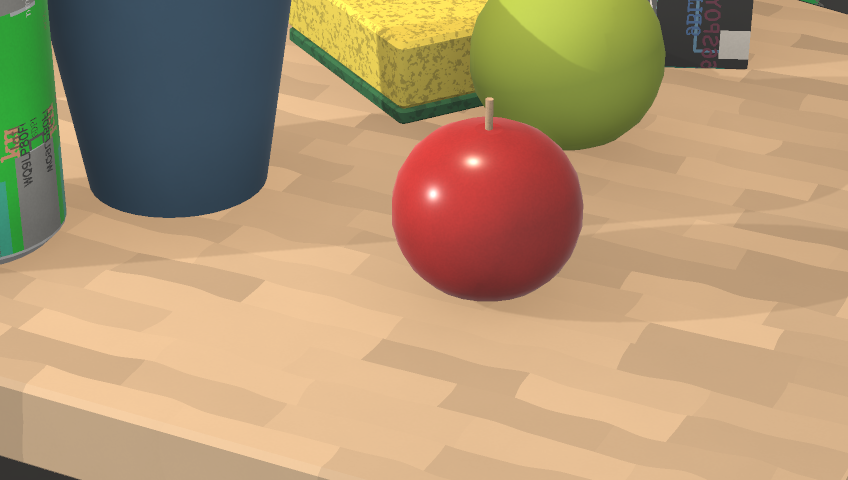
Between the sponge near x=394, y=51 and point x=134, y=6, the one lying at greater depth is the sponge near x=394, y=51.
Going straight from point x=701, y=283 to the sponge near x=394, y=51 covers 0.164 meters.
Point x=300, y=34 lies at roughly 0.820 meters from the camera.
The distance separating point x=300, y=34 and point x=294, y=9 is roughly 0.011 meters.
